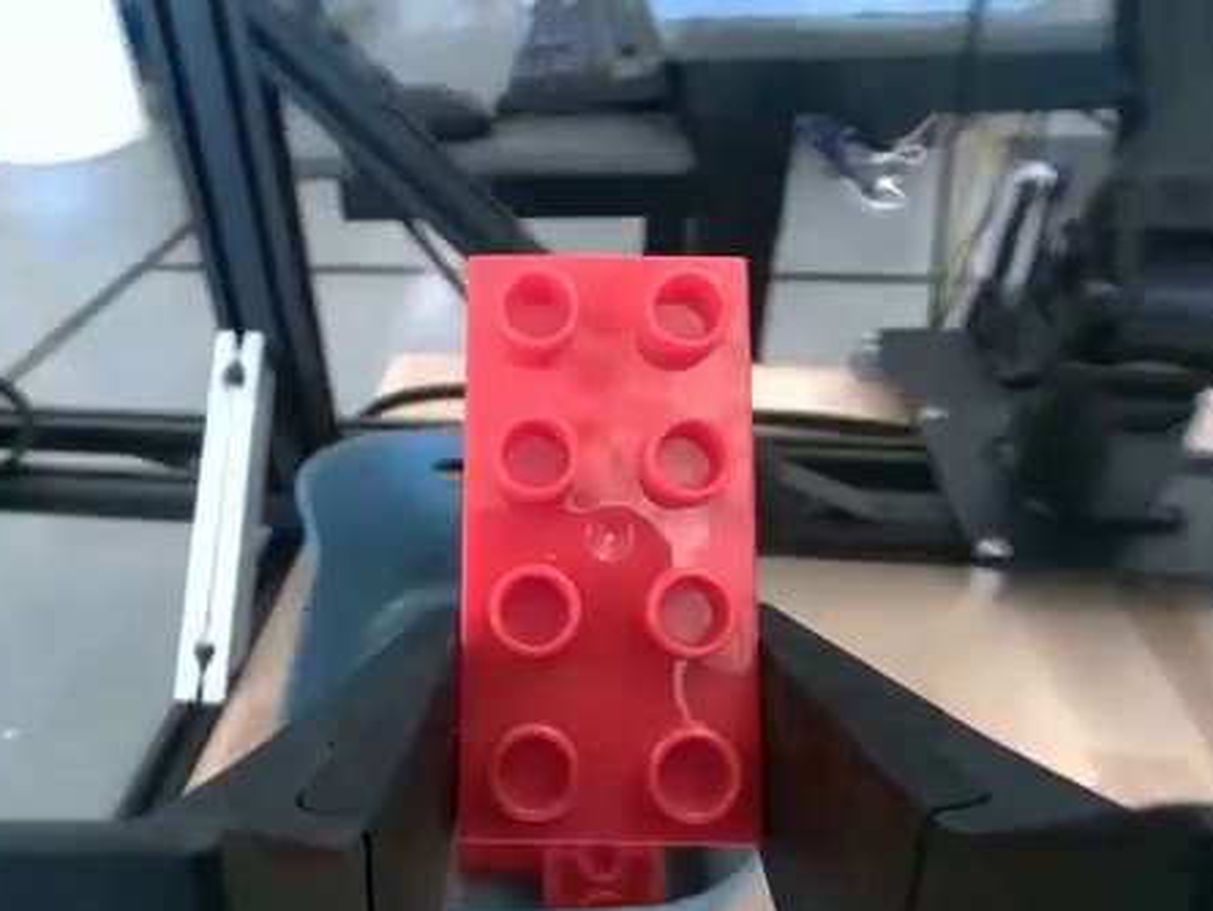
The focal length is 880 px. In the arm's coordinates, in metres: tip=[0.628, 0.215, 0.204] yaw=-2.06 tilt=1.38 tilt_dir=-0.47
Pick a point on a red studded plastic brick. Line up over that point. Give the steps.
Red studded plastic brick: pixel (611, 568)
Where the gripper would land: (589, 645)
Gap right in the picture ≈ 0.002 m
Gap up in the picture ≈ -0.004 m
Picture right, in the arm's axes = (cos(yaw), sin(yaw)) = (cos(-2.06), sin(-2.06)) = (-0.470, -0.883)
Picture up, in the arm's axes = (-sin(yaw), cos(yaw)) = (0.883, -0.470)
Move = gap right * picture right + gap up * picture up = 0.002 * (-0.470, -0.883) + (-0.004) * (0.883, -0.470) = (-0.004, 0.000) m
Target = tip + move = (0.628, 0.215) + (-0.004, 0.000) = (0.624, 0.215) m
Length of the move = sqrt((-0.004)^2 + 0.000^2) = 0.004 m
Lined up before moving (within 0.02 m)? 0.004 < 0.02, so yes
